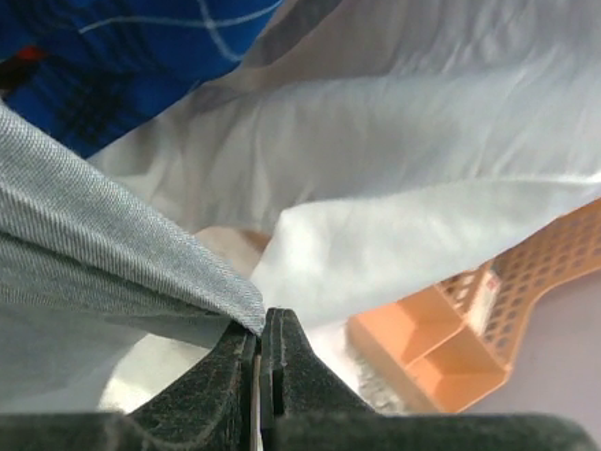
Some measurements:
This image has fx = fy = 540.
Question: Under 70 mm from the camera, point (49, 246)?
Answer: No.

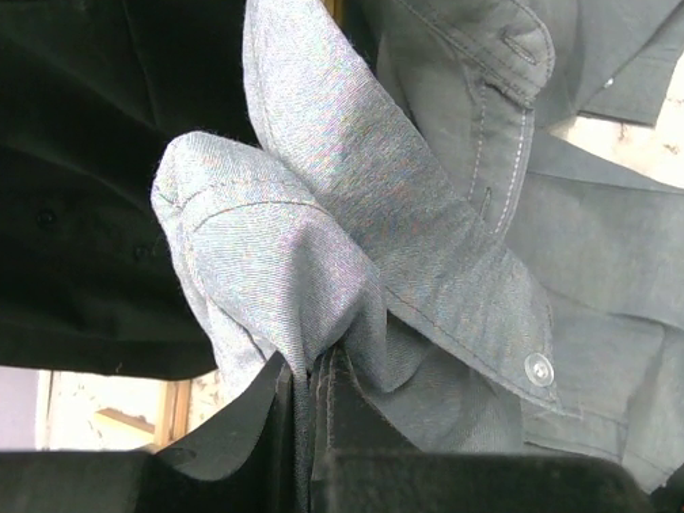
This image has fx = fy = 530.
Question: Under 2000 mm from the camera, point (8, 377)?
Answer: Yes.

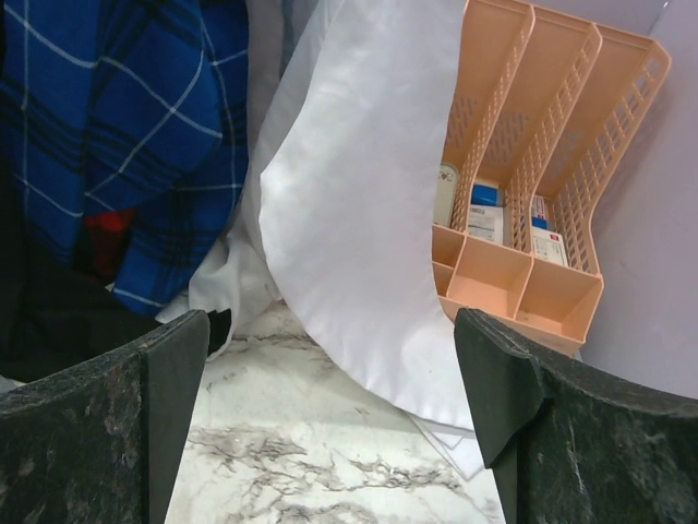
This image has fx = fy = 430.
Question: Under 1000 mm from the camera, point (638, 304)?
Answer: Yes.

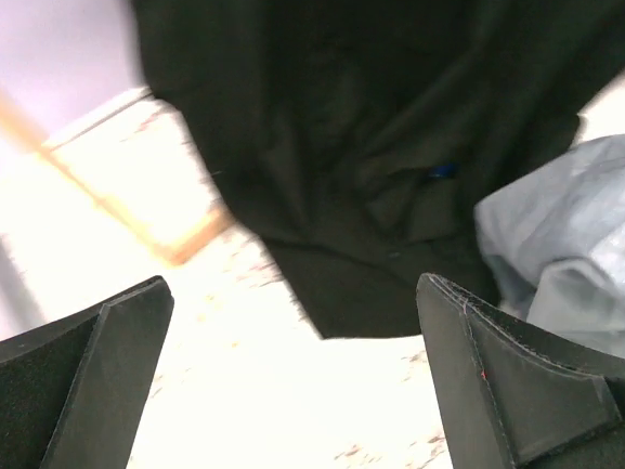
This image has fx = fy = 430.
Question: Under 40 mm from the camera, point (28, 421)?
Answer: No.

